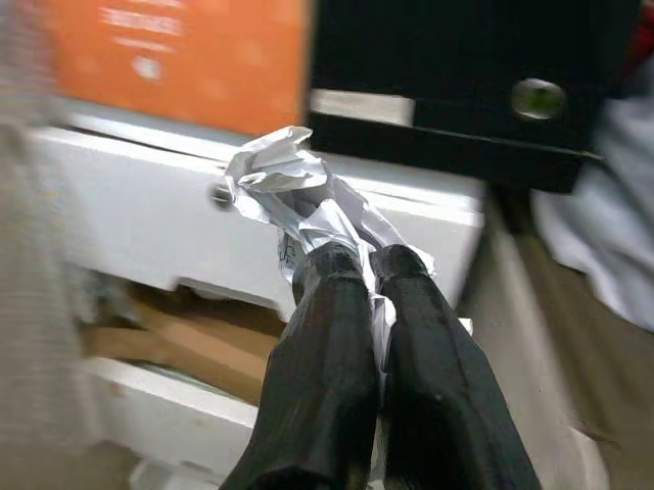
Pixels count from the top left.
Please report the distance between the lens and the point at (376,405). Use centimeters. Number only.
6.1
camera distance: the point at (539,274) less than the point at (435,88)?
no
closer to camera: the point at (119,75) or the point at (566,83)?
point at (566,83)
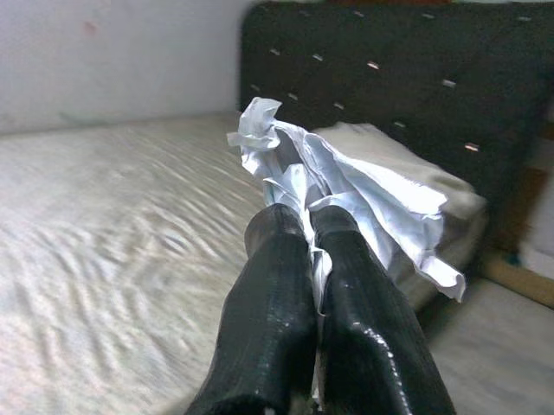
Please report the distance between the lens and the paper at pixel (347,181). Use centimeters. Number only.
11.9
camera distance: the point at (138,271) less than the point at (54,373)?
no
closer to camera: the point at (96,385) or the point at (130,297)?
point at (96,385)
